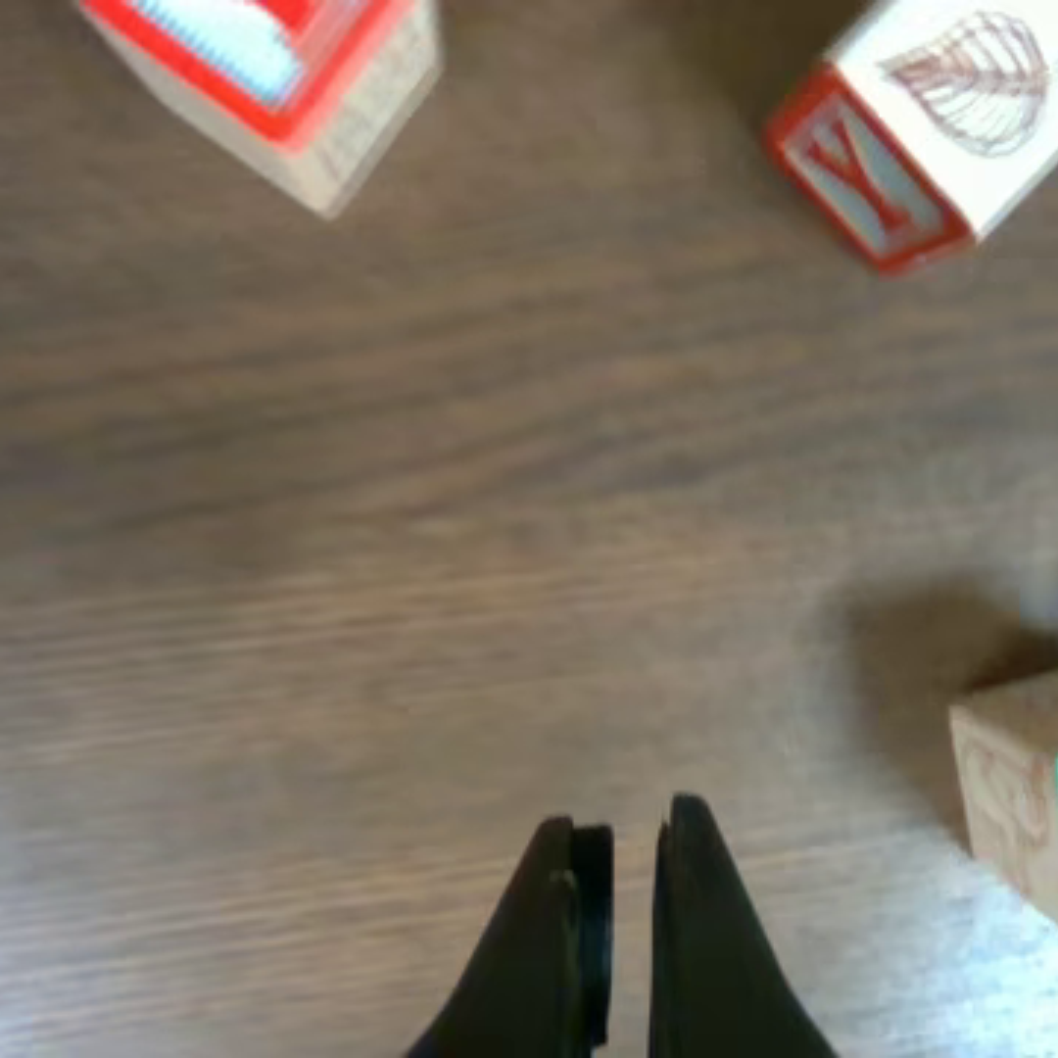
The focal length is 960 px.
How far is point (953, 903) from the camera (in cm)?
16.3
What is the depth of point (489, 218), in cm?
14.9
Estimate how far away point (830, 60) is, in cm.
12.4
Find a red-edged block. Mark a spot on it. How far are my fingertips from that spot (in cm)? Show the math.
Where the fingertips would meet: pixel (587, 868), depth ≈ 9.5 cm
Red-edged block: pixel (836, 148), depth ≈ 13.6 cm
Ahead = object depth − fingertip depth = 13.6 − 9.5 = 4.1 cm
Right of the fingertips ≈ 3.5 cm
Down from the fingertips ≈ -8.8 cm
Total distance = √(ahead² + right² + down²) = √(4.1² + 3.5² + (-8.8)²) = 10.3 cm
